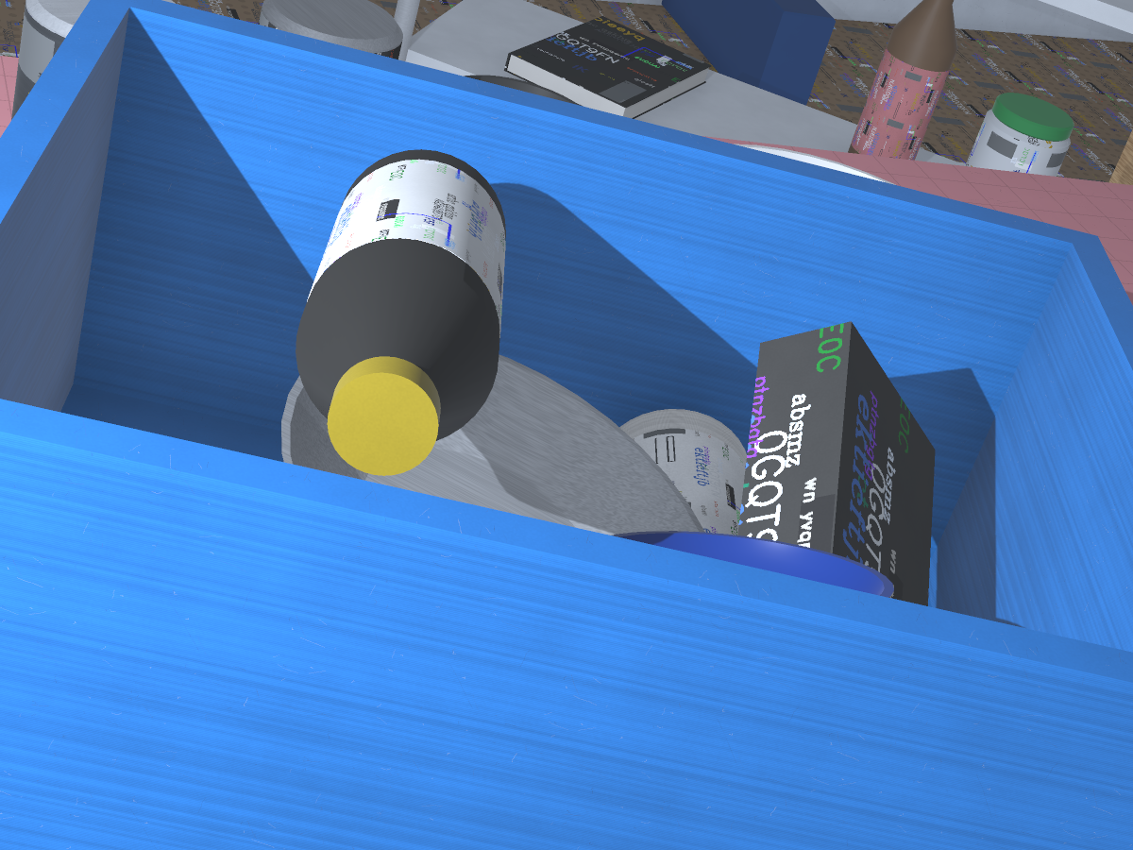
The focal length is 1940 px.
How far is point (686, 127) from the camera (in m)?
1.98
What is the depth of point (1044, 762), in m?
0.53
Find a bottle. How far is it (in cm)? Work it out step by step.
Position in the image: (405, 310)
Endpoints: (306, 305), (501, 319)
Apparent span = √((501 − 306)² + (319 − 305)²) = 196 px
Physical span ≈ 5.8 cm
Distance from the camera = focal length × physical span ÷ apparent span = 1940 × 5.8 ÷ 196 = 57.4 cm
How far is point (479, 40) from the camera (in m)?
2.04
